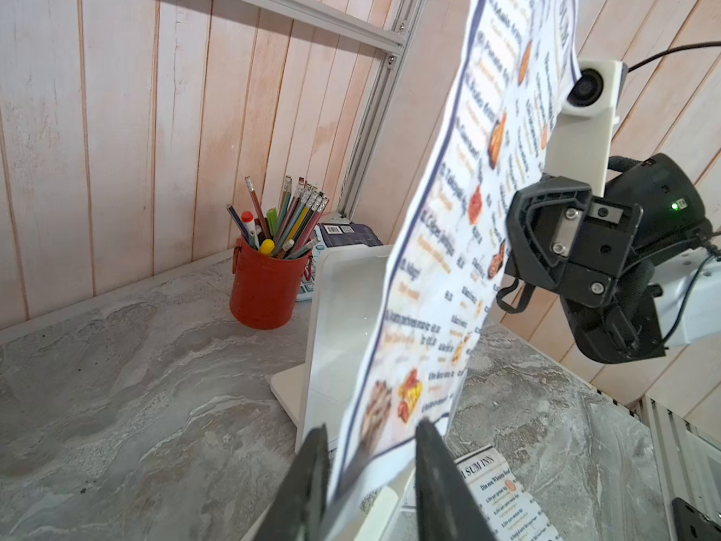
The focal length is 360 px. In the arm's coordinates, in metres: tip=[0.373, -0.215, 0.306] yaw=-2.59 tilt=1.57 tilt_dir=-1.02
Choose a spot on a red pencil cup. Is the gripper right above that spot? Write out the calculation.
Red pencil cup: pixel (263, 287)
Where the gripper would land: (372, 437)
Gap right in the picture ≈ -0.082 m
Gap up in the picture ≈ 0.326 m
Picture right, in the arm's axes = (cos(yaw), sin(yaw)) = (cos(-2.59), sin(-2.59)) = (-0.852, -0.524)
Picture up, in the arm's axes = (-sin(yaw), cos(yaw)) = (0.524, -0.852)
Move = gap right × picture right + gap up × picture up = -0.082 × (-0.852, -0.524) + 0.326 × (0.524, -0.852) = (0.241, -0.235) m
Target = tip + move = (0.373, -0.215) + (0.241, -0.235) = (0.614, -0.450) m
Length of the move = √(0.241² + (-0.235)²) = 0.337 m
Lined up (within 0.02 m)? 0.337 ≥ 0.02, so no
